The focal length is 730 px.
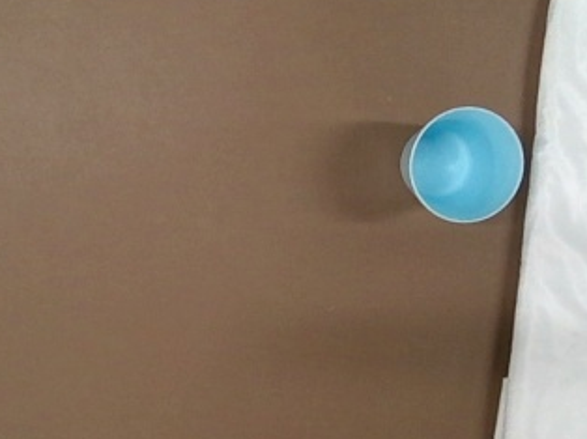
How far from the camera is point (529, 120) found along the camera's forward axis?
574 mm

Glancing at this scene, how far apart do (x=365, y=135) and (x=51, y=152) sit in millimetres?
245

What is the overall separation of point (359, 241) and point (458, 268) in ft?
0.27

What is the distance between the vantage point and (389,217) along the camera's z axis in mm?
576

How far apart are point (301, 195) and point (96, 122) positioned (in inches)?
6.68

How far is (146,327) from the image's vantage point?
574mm

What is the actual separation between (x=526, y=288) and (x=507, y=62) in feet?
0.58

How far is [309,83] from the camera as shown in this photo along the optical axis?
1.849 feet

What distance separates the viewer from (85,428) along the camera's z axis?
1.901ft

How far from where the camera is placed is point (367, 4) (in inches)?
22.07

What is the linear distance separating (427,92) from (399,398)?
24.5 centimetres

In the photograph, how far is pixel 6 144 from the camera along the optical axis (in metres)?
0.56

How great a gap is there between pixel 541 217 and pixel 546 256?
0.103 ft

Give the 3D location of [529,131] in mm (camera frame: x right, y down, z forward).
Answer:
(182, -68, 574)

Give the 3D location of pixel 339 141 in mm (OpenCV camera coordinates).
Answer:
(35, -60, 569)

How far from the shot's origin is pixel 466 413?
59.3cm

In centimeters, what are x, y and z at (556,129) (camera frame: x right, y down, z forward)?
(19.9, -6.8, 56.6)

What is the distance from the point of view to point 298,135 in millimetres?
567
